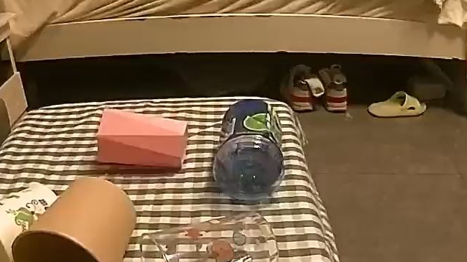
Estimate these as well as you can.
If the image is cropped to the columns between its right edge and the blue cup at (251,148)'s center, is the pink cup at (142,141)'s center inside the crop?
No
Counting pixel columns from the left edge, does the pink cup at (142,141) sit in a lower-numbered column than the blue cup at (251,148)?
Yes
